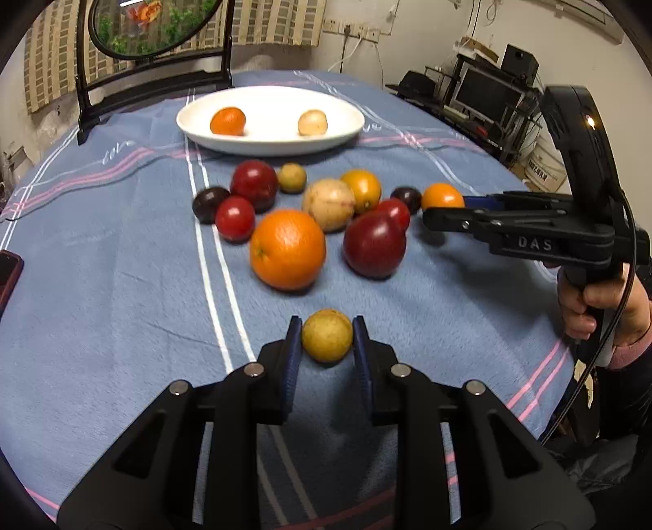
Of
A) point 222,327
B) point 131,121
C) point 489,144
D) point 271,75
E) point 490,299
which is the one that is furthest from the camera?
point 489,144

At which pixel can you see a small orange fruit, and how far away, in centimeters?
[227,121], 23.9 centimeters

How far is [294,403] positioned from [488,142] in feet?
3.814

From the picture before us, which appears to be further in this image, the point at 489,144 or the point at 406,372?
the point at 489,144

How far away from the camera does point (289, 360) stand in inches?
3.33

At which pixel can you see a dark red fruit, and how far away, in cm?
[374,245], 14.8 cm

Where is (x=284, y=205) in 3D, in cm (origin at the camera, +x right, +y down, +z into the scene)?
(-3.4, -4.4, 20.4)

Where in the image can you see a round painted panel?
[153,28]

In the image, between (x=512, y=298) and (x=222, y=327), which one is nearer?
(x=222, y=327)

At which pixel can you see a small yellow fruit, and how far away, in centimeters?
(327, 335), 10.8 centimeters

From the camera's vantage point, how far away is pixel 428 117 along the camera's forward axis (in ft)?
1.587

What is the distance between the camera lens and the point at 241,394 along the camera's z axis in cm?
6.3

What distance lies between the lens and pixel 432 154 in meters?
0.325

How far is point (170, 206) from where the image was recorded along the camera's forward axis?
0.182 meters

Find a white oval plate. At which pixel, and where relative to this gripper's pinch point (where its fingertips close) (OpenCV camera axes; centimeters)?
[269, 146], offset (-5.4, -14.2, 8.7)

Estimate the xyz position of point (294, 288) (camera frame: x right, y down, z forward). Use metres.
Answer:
(-0.017, 0.016, 0.138)

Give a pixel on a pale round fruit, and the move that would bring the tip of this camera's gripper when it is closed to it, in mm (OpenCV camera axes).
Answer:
(312,122), offset (-16, -197, 138)

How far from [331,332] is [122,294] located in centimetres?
13.6

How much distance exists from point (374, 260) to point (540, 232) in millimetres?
101

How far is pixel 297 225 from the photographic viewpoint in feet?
0.428

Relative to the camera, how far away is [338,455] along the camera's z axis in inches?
3.49

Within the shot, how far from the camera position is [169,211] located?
0.582 feet

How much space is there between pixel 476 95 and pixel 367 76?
2.258 feet
